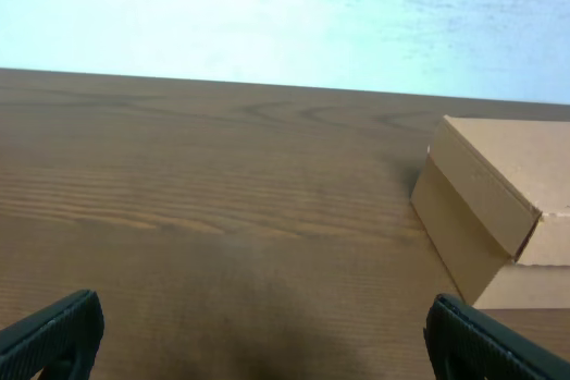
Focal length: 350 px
In the pointing direction, the distance still to close between the jaws and the container @ <521, 198> is 124 millimeters.
Seen from the wrist camera, the container @ <521, 198> is offset from the fingertips by 163 millimeters right.
